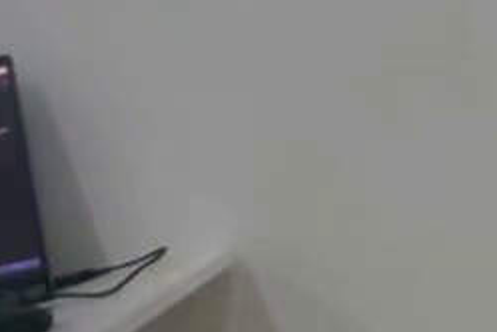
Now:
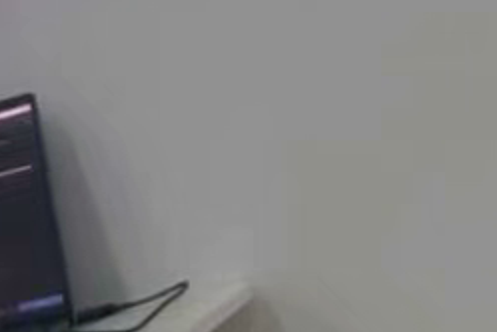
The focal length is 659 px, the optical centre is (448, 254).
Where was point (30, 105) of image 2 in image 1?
[7, 67]
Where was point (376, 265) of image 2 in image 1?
[354, 233]
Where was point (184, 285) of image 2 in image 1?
[162, 251]
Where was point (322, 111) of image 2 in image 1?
[301, 78]
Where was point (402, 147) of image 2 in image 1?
[380, 115]
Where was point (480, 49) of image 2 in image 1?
[459, 18]
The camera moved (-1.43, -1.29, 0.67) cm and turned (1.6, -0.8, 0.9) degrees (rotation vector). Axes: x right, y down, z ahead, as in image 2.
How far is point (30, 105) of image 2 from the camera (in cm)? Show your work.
In image 1: (7, 67)
Lens distortion: too large to triangulate
Depth by eye ~ 69.8 cm
